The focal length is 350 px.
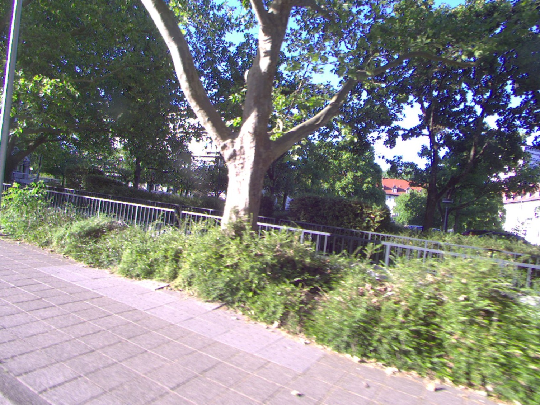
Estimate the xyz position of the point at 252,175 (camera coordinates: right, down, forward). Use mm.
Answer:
(-273, -394, 5404)

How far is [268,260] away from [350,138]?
149 inches

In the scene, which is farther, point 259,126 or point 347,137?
point 347,137

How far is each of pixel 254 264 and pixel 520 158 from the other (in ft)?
55.6

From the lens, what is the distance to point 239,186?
5.44 meters

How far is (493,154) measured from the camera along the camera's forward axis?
16887 millimetres

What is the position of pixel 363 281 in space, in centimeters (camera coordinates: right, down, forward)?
(120, 99, 454)

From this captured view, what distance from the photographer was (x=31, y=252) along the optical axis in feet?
20.5

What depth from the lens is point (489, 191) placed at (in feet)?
70.0

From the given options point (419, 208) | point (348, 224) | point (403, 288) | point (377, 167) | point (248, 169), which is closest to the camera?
point (403, 288)

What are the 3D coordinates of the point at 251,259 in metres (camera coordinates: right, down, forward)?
(-0.25, 0.72, 4.62)

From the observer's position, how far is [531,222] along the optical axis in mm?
72892

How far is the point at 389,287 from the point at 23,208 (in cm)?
831

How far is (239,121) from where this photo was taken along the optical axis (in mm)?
6225

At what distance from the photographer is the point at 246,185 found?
5400mm

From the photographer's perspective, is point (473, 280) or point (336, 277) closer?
point (473, 280)

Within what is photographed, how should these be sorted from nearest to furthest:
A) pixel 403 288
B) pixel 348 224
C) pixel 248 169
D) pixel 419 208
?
pixel 403 288
pixel 248 169
pixel 348 224
pixel 419 208

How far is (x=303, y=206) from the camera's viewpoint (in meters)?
12.4

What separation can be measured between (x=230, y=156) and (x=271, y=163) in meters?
0.66

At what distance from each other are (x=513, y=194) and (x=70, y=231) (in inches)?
904

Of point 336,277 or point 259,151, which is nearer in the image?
point 336,277

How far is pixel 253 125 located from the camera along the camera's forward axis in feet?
17.8

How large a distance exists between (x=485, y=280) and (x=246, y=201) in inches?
126
